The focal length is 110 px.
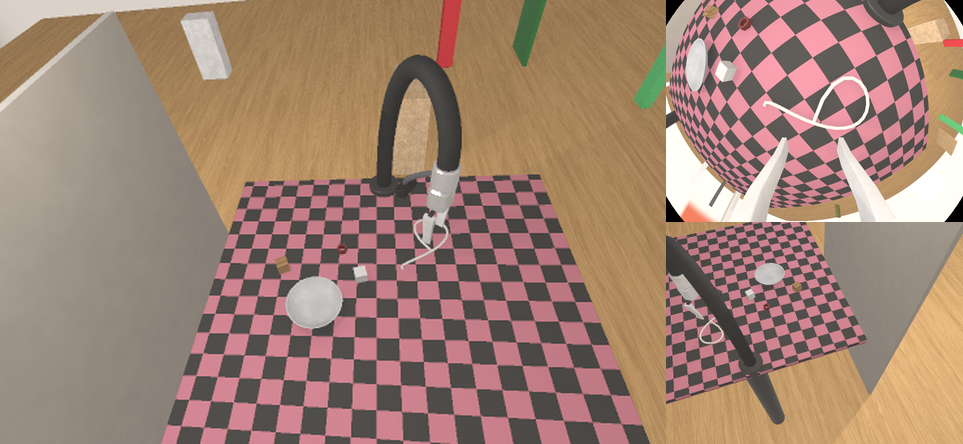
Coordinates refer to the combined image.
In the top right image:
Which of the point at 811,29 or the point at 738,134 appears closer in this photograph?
the point at 811,29

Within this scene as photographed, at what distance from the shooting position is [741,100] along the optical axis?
0.606ft

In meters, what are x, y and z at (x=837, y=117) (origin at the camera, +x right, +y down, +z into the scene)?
(0.042, 0.012, 0.192)

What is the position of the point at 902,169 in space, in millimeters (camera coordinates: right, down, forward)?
(1849, 1241, 1467)

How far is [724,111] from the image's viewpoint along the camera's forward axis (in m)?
0.195

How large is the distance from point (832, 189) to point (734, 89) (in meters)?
0.393

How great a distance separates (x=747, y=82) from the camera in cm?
17.2

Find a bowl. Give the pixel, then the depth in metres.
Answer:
(703, 67), 0.150 metres

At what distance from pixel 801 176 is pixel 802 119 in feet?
0.599

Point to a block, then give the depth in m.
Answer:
(725, 70), 0.134 m

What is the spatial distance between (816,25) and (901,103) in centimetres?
22.8

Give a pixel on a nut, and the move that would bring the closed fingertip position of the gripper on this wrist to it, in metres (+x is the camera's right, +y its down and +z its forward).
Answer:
(743,22), offset (-0.138, -0.215, -0.001)

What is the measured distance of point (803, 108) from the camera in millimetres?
188

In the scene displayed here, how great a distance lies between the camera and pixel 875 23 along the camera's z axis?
12.6 cm

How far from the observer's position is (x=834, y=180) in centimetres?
26.2

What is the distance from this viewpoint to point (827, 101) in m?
0.183

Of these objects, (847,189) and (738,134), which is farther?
(847,189)

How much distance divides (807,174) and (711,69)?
37.2cm

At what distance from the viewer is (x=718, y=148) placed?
245mm

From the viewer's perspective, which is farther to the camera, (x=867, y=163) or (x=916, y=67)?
(x=867, y=163)
